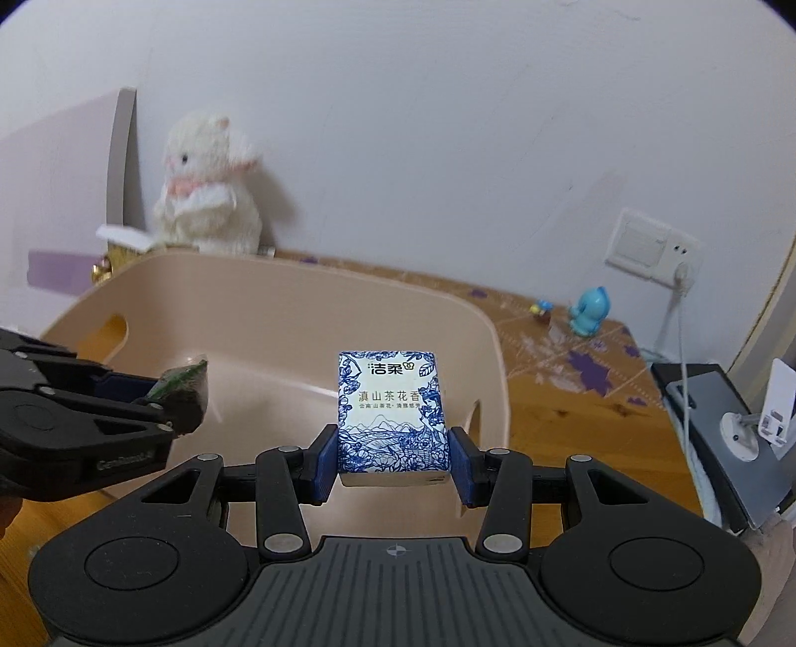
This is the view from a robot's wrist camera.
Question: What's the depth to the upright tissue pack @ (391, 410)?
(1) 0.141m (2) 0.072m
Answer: (1) 0.141m

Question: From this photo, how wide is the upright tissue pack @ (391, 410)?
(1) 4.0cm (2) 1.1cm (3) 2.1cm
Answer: (1) 4.0cm

